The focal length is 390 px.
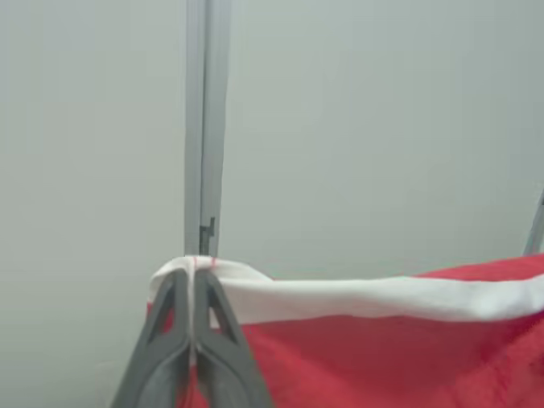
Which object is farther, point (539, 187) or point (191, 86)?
point (539, 187)

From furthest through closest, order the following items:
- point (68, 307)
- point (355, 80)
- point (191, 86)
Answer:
point (355, 80) → point (191, 86) → point (68, 307)

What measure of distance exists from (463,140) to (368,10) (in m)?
0.397

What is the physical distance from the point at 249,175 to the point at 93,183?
0.889ft

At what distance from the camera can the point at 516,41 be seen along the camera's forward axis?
3.336ft

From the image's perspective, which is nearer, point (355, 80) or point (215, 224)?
point (215, 224)

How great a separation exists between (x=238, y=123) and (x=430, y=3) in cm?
46.0

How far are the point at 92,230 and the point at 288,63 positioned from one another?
0.425 metres

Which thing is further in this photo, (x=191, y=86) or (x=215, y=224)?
(x=215, y=224)

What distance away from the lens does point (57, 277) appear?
0.532 metres

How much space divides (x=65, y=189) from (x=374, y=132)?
0.594 m

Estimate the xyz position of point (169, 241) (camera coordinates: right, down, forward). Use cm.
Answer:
(-16.7, 6.0, 63.2)

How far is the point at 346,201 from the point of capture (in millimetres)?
845

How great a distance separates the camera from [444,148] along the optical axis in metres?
0.968

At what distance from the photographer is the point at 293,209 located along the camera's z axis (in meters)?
0.776

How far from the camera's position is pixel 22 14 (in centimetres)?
46.2

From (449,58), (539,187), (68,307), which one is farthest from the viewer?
(539,187)

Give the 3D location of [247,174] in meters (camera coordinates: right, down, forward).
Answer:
(-0.044, -0.051, 0.707)

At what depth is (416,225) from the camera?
975 mm

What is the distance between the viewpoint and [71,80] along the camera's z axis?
50.9cm

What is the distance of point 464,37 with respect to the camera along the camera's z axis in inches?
36.35

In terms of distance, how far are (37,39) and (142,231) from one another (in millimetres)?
296

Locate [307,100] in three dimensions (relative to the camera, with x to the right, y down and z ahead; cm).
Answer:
(5.9, -18.0, 74.5)
